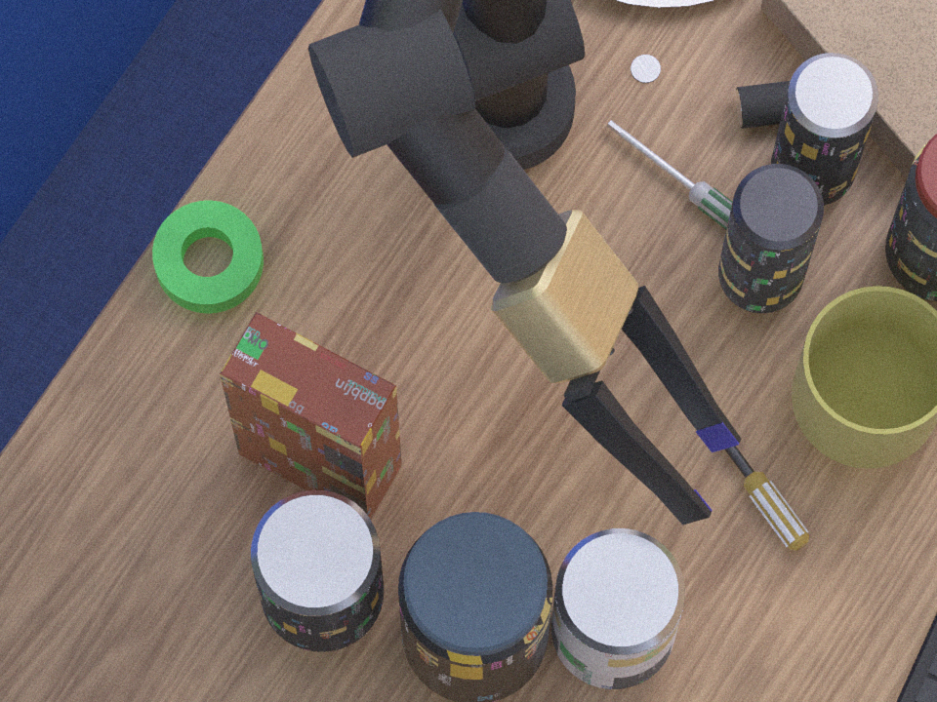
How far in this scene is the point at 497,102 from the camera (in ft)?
7.139

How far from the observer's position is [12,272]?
3116mm

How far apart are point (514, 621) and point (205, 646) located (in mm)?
233

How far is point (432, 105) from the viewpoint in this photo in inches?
74.70

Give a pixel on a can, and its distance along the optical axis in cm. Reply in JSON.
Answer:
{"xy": [617, 607], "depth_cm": 205.3}

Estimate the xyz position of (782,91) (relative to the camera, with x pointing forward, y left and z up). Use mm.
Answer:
(2232, -194, 161)

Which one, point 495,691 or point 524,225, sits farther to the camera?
point 495,691

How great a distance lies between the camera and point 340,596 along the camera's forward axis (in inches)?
80.91

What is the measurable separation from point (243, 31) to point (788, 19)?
101.9cm

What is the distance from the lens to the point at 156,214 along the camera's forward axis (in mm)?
3131

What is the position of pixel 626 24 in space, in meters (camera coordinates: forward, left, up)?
(2.272, -0.099, 0.205)

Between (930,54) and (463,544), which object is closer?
(463,544)

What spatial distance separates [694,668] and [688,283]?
0.791ft

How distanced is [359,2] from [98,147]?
90.9 centimetres

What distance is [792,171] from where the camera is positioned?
6.897ft

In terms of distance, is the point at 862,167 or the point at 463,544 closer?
the point at 463,544

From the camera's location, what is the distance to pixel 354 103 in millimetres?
1885

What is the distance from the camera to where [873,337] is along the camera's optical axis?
2209mm
